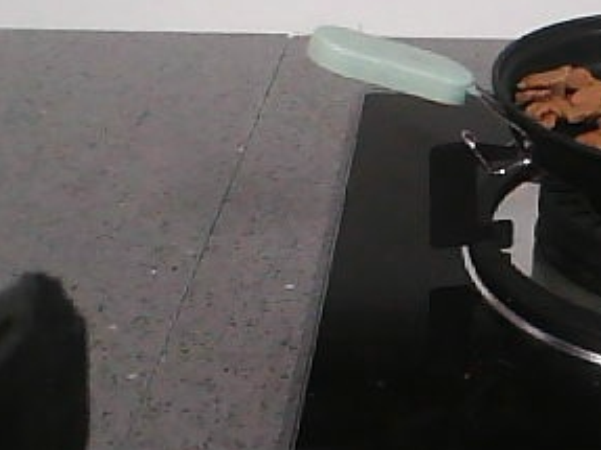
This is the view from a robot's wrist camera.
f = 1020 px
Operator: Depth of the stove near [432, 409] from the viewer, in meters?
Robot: 0.383 m.
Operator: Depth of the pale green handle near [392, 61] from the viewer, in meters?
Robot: 0.374 m.
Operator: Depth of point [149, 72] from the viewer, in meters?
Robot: 0.668 m.
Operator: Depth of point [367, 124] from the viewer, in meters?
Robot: 0.587 m.
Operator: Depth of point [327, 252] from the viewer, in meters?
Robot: 0.484 m.
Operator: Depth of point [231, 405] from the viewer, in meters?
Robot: 0.399 m.
